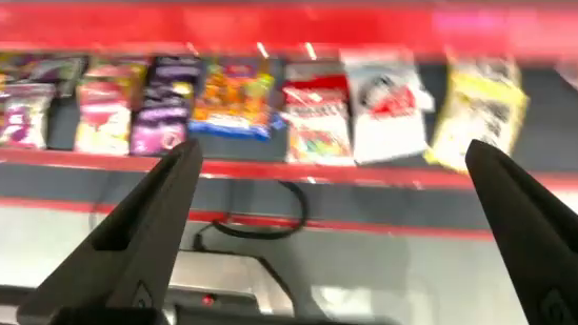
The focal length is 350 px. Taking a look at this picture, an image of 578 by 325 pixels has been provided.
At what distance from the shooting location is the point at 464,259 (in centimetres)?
104.3

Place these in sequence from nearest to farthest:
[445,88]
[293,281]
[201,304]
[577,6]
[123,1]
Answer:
[577,6], [123,1], [445,88], [201,304], [293,281]

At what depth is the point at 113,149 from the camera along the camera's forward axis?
725 mm

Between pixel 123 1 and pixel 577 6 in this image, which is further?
pixel 123 1

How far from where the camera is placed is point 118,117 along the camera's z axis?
72.4 cm

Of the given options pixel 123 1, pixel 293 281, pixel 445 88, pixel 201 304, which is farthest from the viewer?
pixel 293 281

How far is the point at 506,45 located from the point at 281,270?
3.145 ft

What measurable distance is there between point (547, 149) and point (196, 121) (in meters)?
0.681

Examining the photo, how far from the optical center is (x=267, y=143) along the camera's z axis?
2.232 ft

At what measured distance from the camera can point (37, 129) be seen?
74.6 cm

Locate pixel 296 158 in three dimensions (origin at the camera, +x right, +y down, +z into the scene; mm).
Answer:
(14, -8, 665)

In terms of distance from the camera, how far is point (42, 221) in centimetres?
120.0

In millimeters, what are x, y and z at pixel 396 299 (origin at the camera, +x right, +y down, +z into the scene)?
(328, 419, 1043)

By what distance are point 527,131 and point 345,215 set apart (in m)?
0.518

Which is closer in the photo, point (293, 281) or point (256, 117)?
point (256, 117)

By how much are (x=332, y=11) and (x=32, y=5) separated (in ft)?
0.814

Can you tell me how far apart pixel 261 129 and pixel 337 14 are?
1.387 ft

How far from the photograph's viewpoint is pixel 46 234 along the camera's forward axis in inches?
46.91

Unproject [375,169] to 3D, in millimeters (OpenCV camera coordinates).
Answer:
(164, 14, 650)

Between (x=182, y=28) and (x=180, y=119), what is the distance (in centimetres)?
45.0

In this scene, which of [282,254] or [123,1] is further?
[282,254]

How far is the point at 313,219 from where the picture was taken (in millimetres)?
1024

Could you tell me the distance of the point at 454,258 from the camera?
3.431 ft
